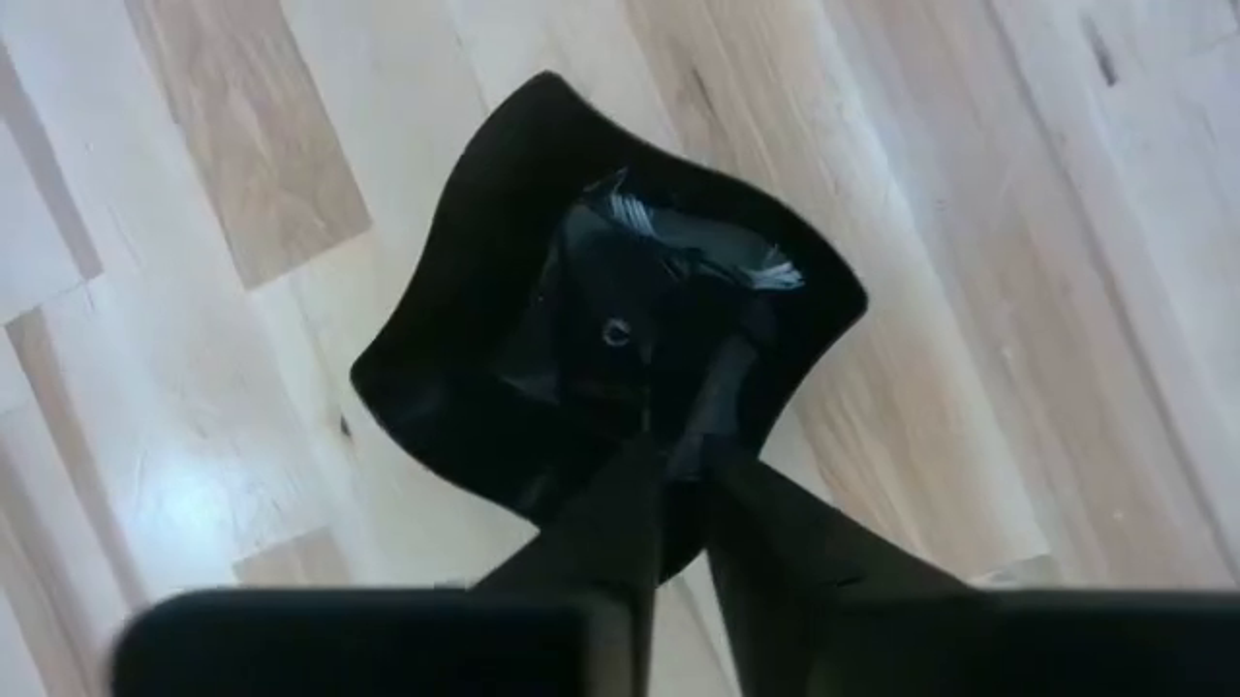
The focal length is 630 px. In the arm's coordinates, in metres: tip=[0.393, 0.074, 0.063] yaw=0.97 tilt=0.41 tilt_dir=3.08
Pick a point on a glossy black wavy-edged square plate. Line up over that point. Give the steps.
Glossy black wavy-edged square plate: at (485, 332)
Spot straight below the gripper: (707, 419)
Error right in the picture ≈ -0.059 m
Error up in the picture ≈ 0.023 m
Picture right, in the arm's axes = (cos(yaw), sin(yaw)) = (cos(0.97), sin(0.97)) = (0.565, 0.825)
Picture up, in the arm's axes = (-sin(yaw), cos(yaw)) = (-0.825, 0.565)
Move = error right · picture right + error up · picture up = -0.059 · (0.565, 0.825) + 0.023 · (-0.825, 0.565) = (-0.052, -0.036) m
Target = tip + move = (0.393, 0.074) + (-0.052, -0.036) = (0.341, 0.038) m
Length of the move = √((-0.052)² + (-0.036)²) = 0.063 m
Lined up to begin with (within 0.02 m)? 0.063 ≥ 0.02, so no
